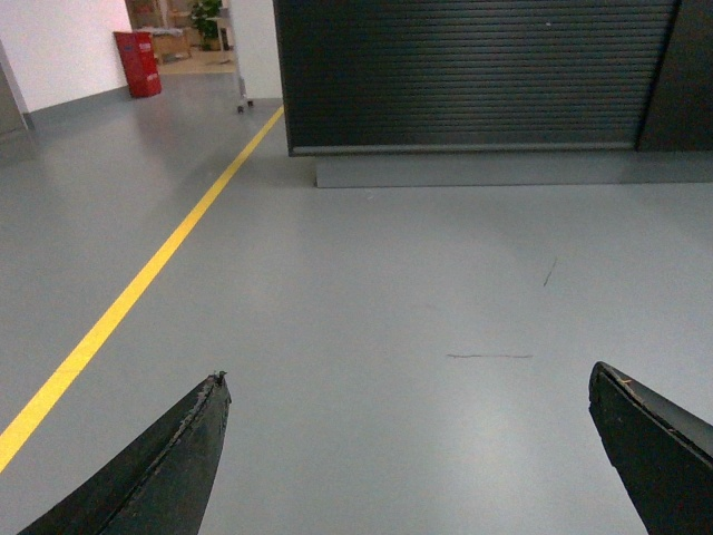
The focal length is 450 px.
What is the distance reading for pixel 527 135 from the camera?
1.730 meters

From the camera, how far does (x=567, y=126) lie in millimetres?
1713

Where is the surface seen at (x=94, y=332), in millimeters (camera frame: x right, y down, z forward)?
(-659, 138, 1063)

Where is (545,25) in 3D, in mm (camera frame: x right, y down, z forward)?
(620, -878, 1541)

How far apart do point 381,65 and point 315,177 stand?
1.948 feet

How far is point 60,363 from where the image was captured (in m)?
0.977

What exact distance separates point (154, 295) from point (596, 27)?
1.696 meters

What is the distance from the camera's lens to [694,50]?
5.132ft

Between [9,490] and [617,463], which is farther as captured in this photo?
[9,490]

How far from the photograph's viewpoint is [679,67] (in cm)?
159.1

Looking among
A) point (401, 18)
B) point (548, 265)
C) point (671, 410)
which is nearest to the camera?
point (671, 410)

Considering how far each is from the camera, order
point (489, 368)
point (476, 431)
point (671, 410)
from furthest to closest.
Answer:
1. point (489, 368)
2. point (476, 431)
3. point (671, 410)

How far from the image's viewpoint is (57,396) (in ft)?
2.948

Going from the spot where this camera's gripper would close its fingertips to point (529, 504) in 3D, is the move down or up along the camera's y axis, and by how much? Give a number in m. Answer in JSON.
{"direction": "down", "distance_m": 0.339}

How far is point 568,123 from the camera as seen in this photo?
5.597 ft

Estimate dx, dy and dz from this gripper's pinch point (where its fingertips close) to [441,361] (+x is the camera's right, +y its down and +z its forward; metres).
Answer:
(0.152, 0.163, 0.864)

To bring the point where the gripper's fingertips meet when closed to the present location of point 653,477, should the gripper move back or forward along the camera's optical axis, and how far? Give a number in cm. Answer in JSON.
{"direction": "back", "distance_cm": 2.0}

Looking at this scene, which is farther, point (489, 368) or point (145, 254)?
point (145, 254)

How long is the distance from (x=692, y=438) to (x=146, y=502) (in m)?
0.088

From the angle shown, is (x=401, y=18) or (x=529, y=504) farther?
(x=401, y=18)

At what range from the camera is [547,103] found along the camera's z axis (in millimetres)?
1669

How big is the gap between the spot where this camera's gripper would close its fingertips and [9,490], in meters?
0.934

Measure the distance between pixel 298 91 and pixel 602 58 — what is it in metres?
1.111

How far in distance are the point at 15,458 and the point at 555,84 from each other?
1.887 metres

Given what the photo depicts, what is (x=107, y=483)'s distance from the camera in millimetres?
68

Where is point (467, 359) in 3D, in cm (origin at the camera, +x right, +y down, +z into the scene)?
(21.7, 18.2, 96.9)

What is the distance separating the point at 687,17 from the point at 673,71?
0.170 meters
